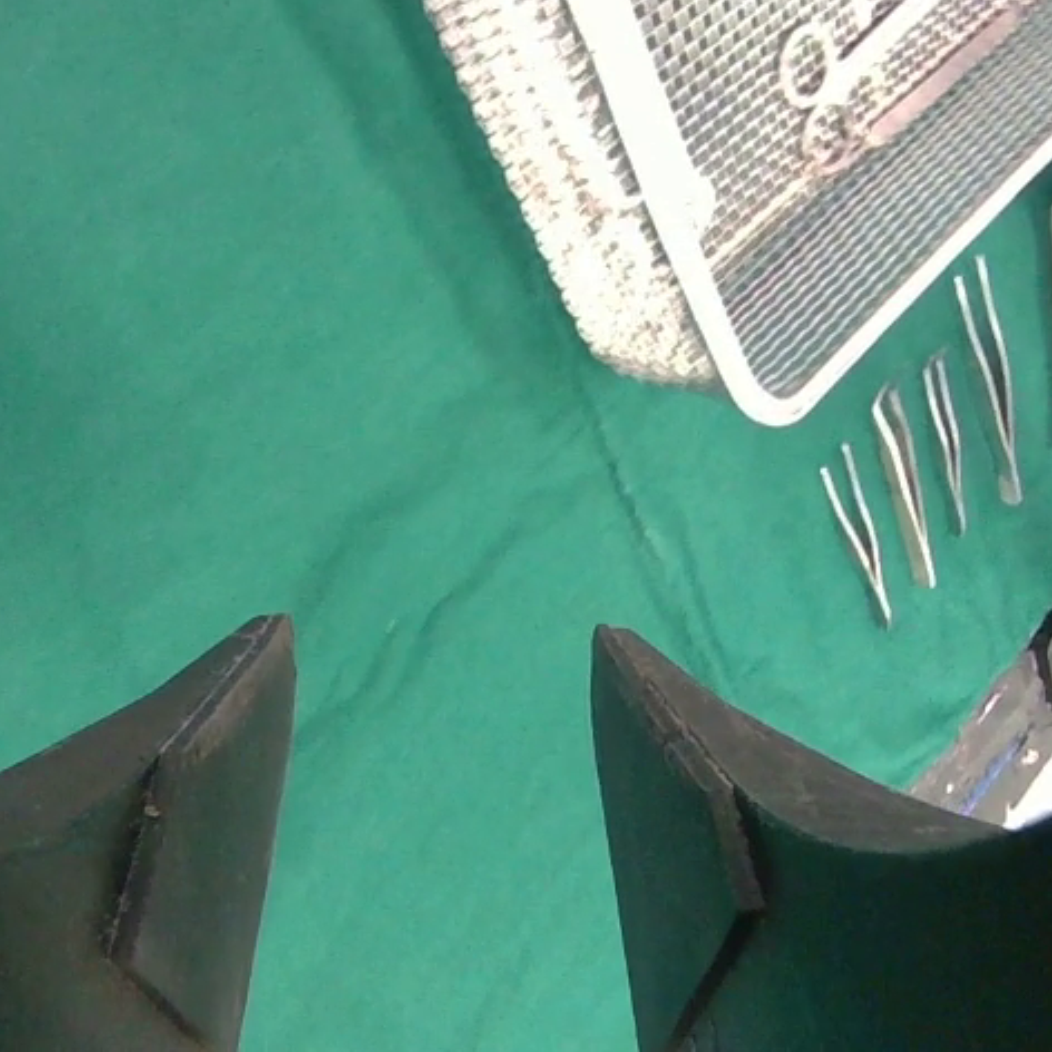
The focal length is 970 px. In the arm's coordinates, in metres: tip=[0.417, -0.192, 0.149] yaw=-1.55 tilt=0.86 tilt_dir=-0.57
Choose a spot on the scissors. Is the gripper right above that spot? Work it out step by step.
Scissors: pixel (852, 65)
Where the gripper would land: (185, 514)
Error right in the picture ≈ 0.248 m
Error up in the picture ≈ 0.143 m
Picture right, in the arm's axes = (cos(yaw), sin(yaw)) = (cos(-1.55), sin(-1.55)) = (0.021, -1.000)
Picture up, in the arm's axes = (-sin(yaw), cos(yaw)) = (1.000, 0.021)
Move = error right × picture right + error up × picture up = 0.248 × (0.021, -1.000) + 0.143 × (1.000, 0.021) = (0.148, -0.245) m
New position = tip + move = (0.417, -0.192) + (0.148, -0.245) = (0.565, -0.437) m
Length of the move = √(0.148² + (-0.245)²) = 0.286 m
Lined up (within 0.02 m)? 0.286 ≥ 0.02, so no
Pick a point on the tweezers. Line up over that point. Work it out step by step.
Tweezers: pixel (865, 544)
Where the gripper would land: (185, 514)
Error right in the picture ≈ 0.305 m
Error up in the picture ≈ -0.045 m
Picture right, in the arm's axes = (cos(yaw), sin(yaw)) = (cos(-1.55), sin(-1.55)) = (0.021, -1.000)
Picture up, in the arm's axes = (-sin(yaw), cos(yaw)) = (1.000, 0.021)
Move = error right × picture right + error up × picture up = 0.305 × (0.021, -1.000) + (-0.045) × (1.000, 0.021) = (-0.039, -0.306) m
New position = tip + move = (0.417, -0.192) + (-0.039, -0.306) = (0.378, -0.498) m
Length of the move = √((-0.039)² + (-0.306)²) = 0.308 m
Lined up before the move (within 0.02 m)? 0.308 ≥ 0.02, so no
